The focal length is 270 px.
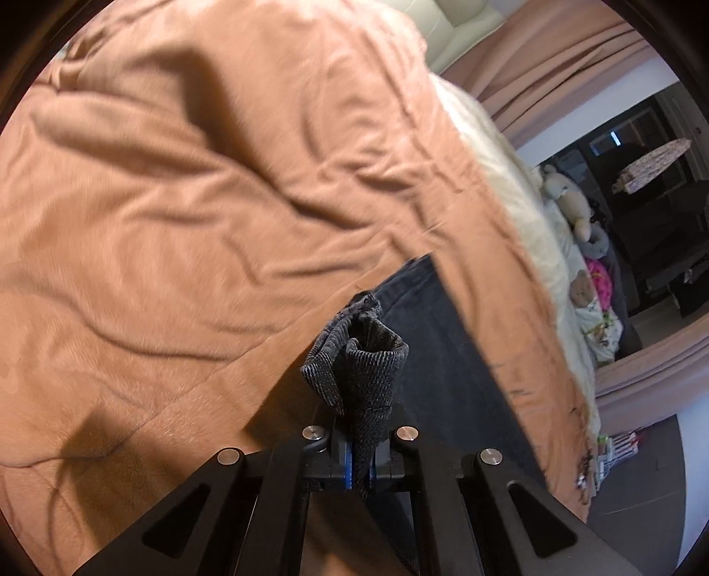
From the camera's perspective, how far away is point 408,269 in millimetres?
243

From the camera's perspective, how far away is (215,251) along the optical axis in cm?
14.8

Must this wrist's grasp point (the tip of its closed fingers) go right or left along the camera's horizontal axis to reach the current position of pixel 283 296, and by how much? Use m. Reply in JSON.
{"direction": "left", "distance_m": 0.047}

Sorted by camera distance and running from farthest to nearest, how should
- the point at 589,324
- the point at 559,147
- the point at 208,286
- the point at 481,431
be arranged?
the point at 589,324 > the point at 559,147 > the point at 481,431 > the point at 208,286

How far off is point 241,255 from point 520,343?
1.178ft

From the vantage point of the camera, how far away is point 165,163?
0.422 feet

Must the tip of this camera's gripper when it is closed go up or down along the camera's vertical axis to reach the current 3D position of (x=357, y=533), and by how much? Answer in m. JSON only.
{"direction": "down", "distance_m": 0.108}

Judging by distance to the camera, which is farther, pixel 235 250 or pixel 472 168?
pixel 472 168

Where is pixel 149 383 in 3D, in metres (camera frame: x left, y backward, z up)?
(0.101, -0.101, -0.037)

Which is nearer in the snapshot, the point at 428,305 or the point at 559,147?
the point at 428,305

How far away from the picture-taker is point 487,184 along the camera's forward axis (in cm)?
51.2

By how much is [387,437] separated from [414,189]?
0.26 m

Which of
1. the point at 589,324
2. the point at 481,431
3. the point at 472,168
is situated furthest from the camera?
the point at 589,324

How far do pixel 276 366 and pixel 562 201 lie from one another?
1.35m

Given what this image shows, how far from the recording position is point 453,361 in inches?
9.35

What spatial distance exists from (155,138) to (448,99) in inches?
26.37

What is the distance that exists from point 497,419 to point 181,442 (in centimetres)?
29.0

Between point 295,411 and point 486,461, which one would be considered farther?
point 295,411

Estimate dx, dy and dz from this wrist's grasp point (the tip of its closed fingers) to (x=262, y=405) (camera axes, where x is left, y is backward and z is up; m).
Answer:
(0.050, -0.004, -0.018)

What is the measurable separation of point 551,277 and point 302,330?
2.193 feet

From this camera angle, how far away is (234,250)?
15.8cm

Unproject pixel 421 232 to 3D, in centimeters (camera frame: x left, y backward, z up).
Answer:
(-7.0, -28.0, 8.1)

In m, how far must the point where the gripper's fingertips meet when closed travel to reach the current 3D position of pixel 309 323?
0.06

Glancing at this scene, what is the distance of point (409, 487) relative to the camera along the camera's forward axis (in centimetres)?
6.6

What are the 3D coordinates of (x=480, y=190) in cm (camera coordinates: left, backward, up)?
(-26.4, -49.8, 24.8)

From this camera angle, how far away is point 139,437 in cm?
8.6

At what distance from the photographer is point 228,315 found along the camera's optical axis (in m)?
0.14
